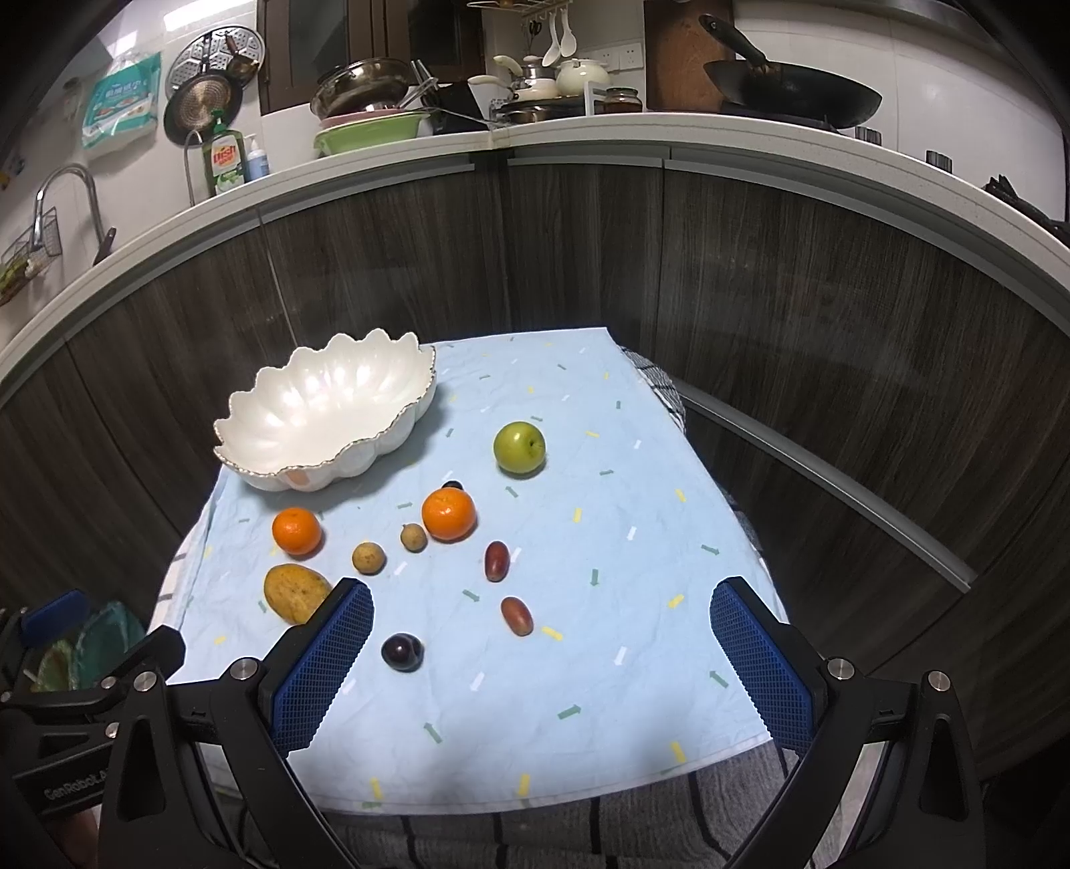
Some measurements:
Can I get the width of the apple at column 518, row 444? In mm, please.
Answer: 47 millimetres
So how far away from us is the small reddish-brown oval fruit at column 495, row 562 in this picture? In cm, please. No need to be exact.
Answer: 30 centimetres
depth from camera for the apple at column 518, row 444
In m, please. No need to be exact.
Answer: 0.37 metres
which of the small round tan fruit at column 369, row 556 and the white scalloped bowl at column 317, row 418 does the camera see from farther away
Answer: the white scalloped bowl
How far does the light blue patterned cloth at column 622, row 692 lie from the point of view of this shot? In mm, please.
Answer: 230 millimetres
